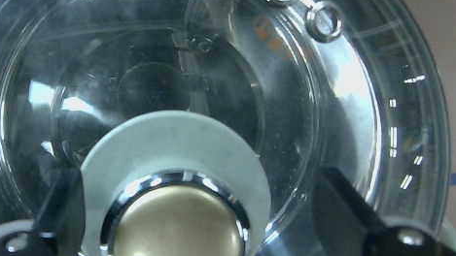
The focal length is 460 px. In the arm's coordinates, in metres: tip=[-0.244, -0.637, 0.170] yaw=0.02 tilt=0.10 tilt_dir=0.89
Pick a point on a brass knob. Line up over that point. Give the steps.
Brass knob: pixel (177, 237)
Spot straight below the gripper: (198, 189)
Gap right in the picture ≈ -0.010 m
Gap up in the picture ≈ -0.003 m
Picture right, in the arm's axes = (cos(yaw), sin(yaw)) = (cos(0.02), sin(0.02)) = (1.000, 0.020)
Picture up, in the arm's axes = (-sin(yaw), cos(yaw)) = (-0.020, 1.000)
Move = gap right × picture right + gap up × picture up = -0.010 × (1.000, 0.020) + (-0.003) × (-0.020, 1.000) = (-0.010, -0.003) m
Target = tip + move = (-0.244, -0.637) + (-0.010, -0.003) = (-0.254, -0.640) m
Length of the move = √((-0.010)² + (-0.003)²) = 0.010 m
Already lined up (within 0.02 m)? 0.010 < 0.02, so yes
